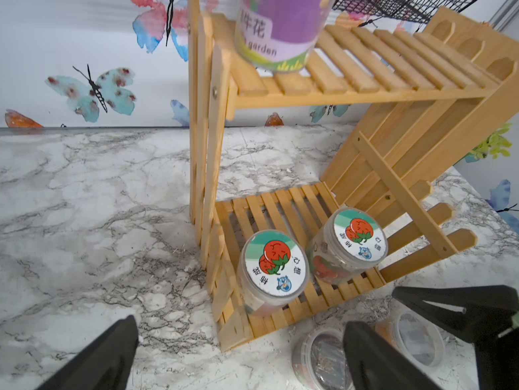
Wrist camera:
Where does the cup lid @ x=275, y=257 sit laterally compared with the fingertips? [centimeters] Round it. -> 4 cm to the right
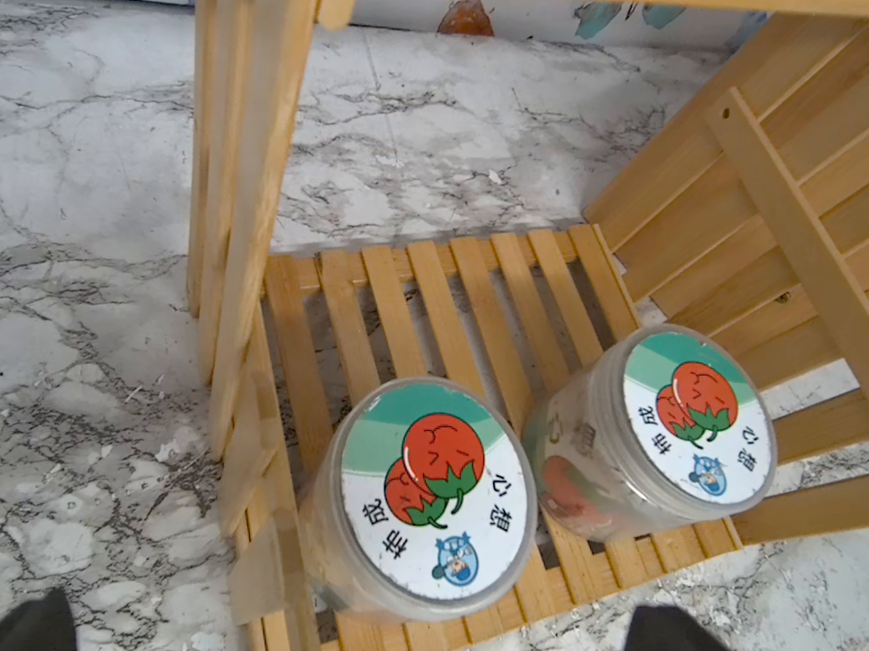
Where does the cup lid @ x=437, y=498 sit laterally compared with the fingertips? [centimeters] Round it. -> 3 cm to the right
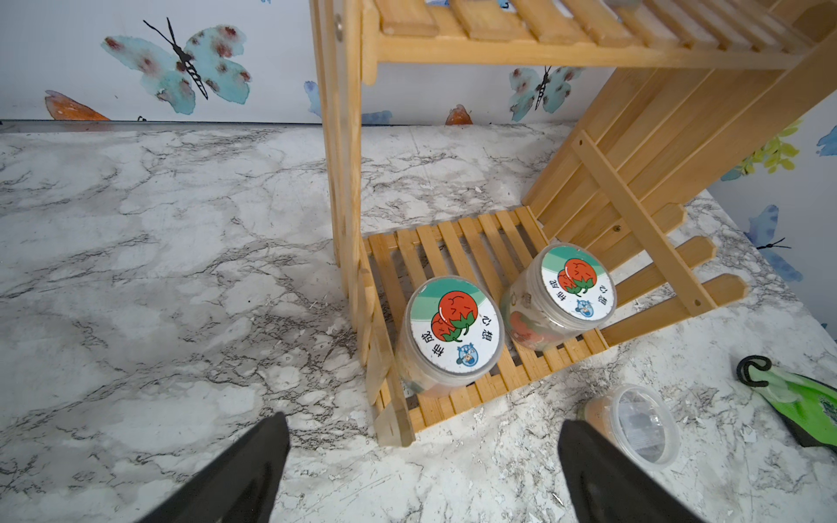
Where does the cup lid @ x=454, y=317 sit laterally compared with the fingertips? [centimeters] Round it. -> 3 cm to the right
